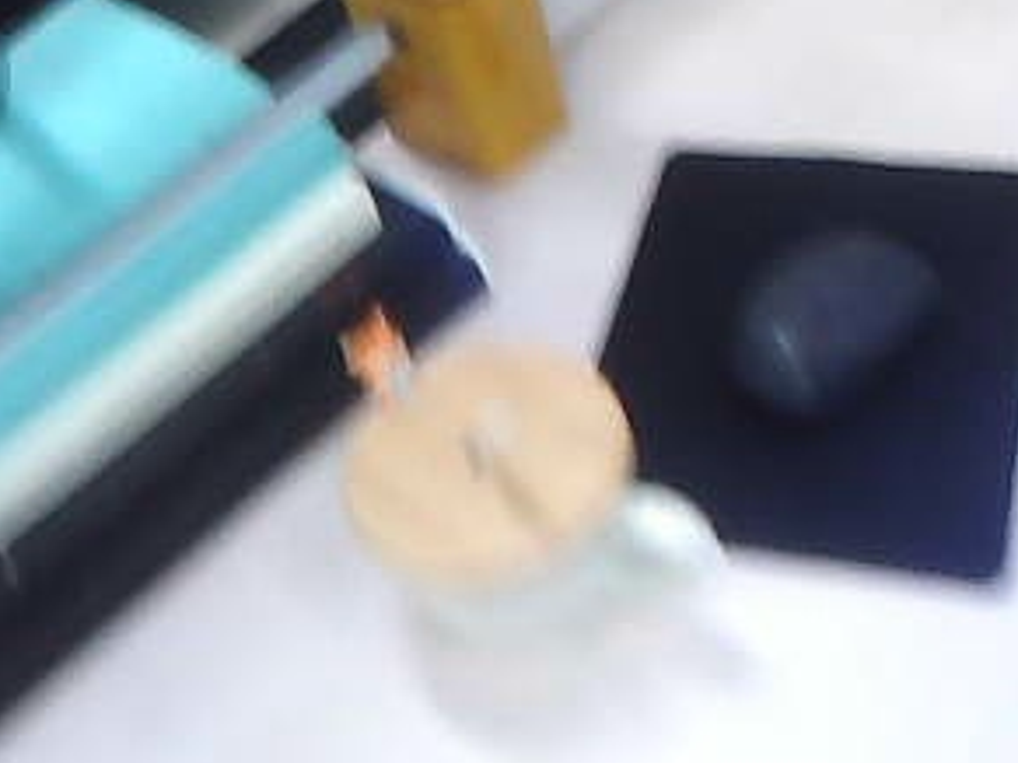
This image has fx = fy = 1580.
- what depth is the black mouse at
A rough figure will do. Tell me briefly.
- Depth: 63cm.
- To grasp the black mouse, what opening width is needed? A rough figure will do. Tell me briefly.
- Just about 7cm.
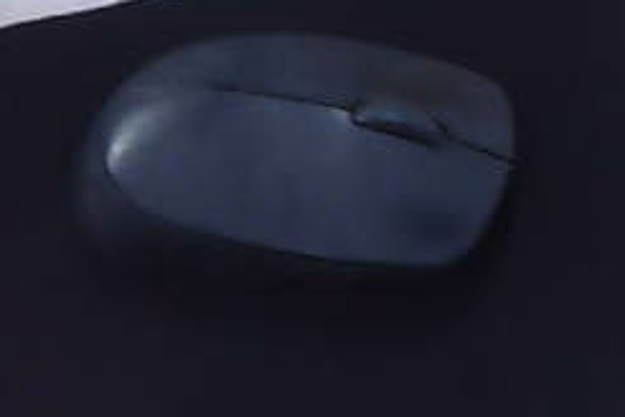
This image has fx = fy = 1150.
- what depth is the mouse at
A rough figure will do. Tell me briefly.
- Depth: 24cm.
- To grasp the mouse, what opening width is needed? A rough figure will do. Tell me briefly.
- Just about 5cm.
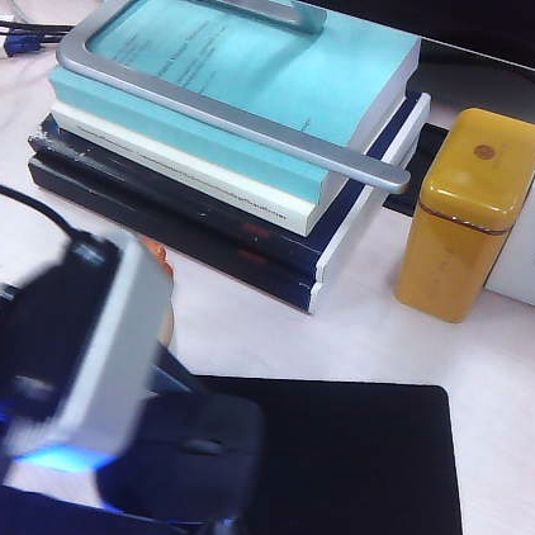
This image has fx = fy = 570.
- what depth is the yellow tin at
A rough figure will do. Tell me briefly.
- Depth: 36cm.
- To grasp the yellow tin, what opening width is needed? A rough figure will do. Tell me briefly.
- Just about 6cm.
